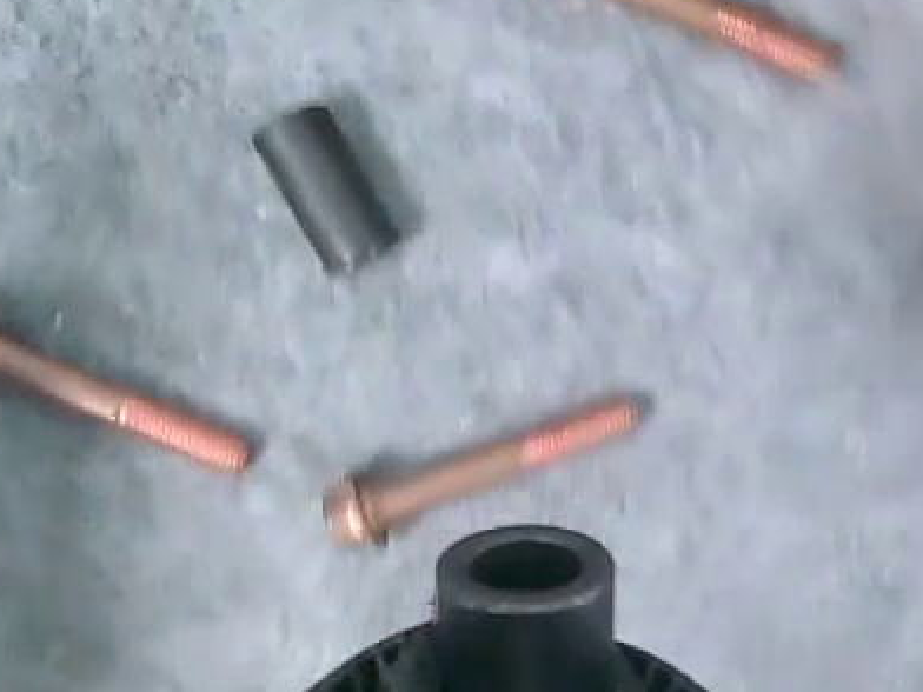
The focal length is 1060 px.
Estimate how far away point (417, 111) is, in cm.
23.5
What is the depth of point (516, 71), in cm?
23.3
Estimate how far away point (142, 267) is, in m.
0.24
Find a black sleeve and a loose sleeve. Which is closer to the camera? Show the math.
Black sleeve: at (526, 599), depth ≈ 11.5 cm
Loose sleeve: at (328, 189), depth ≈ 22.3 cm
Comparison: 11.5 < 22.3
Closer: black sleeve
